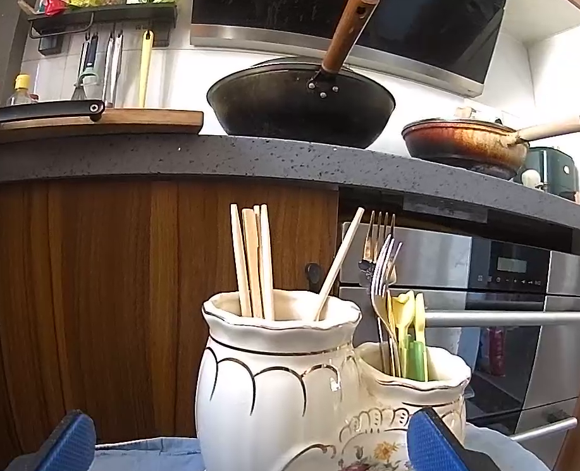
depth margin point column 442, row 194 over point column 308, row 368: 11.4 inches.
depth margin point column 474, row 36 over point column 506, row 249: 18.3 inches.
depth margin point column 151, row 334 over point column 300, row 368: 9.5 inches.
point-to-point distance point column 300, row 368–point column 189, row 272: 10.9 inches.
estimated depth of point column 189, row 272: 16.6 inches.
